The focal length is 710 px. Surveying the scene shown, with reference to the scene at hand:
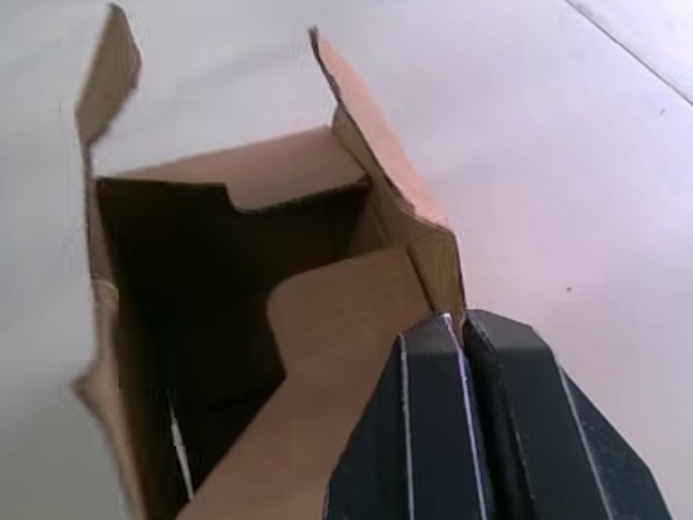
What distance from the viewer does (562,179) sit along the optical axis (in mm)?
242

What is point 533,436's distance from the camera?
64mm

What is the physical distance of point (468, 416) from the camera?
68mm

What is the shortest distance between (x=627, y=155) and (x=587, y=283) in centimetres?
6.1

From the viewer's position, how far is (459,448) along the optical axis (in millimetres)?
64

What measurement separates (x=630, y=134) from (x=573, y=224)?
5.1cm

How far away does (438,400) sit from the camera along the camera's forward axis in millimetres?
70

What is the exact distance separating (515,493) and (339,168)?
117 millimetres

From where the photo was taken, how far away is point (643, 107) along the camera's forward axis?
260 mm

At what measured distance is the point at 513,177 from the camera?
24.5cm

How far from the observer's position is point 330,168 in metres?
0.170

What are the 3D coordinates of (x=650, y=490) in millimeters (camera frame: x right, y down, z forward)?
(28, 21, 61)

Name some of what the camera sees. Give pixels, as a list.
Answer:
- box (238, 357)

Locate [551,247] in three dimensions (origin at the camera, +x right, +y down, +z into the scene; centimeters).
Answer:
(6.6, -0.4, 22.3)
